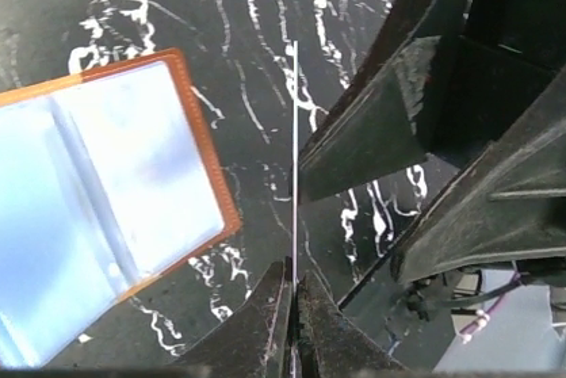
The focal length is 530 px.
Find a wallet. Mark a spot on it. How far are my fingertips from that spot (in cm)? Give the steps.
Where the fingertips would meet: pixel (294, 280), depth ≈ 14.9 cm
Wallet: pixel (37, 202), depth ≈ 20.9 cm
Ahead = object depth - fingertip depth = 20.9 - 14.9 = 6.0 cm
Right of the fingertips ≈ -10.2 cm
Down from the fingertips ≈ -2.3 cm
Distance = sqrt(ahead^2 + right^2 + down^2) = sqrt(6.0^2 + (-10.2)^2 + (-2.3)^2) = 12.1 cm
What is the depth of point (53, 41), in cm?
23.3
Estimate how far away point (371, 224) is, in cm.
41.9
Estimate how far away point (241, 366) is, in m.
0.079
